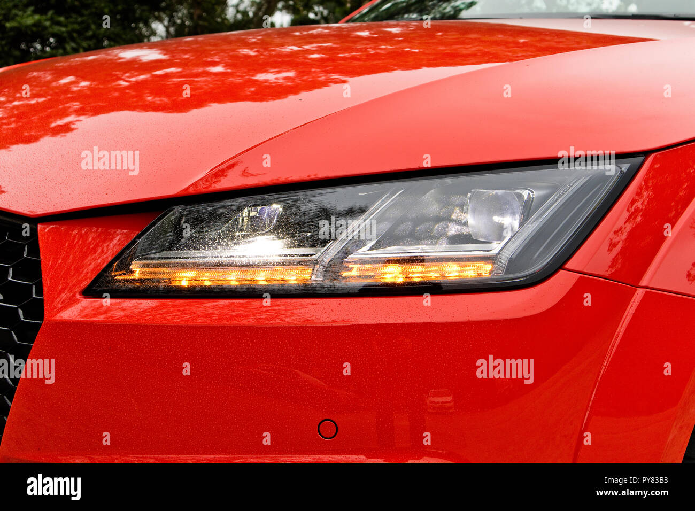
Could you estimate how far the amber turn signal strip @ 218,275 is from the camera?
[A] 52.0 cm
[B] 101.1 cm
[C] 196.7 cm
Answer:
[B]
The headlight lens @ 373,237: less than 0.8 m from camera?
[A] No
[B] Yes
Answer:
[A]
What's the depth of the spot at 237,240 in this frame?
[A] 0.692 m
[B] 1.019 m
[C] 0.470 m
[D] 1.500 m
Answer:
[B]
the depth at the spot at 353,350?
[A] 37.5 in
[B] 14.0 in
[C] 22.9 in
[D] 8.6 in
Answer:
[A]
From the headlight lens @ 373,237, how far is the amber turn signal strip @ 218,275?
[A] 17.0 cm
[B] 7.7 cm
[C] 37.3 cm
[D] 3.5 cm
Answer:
[A]
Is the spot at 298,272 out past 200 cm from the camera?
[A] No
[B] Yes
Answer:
[A]
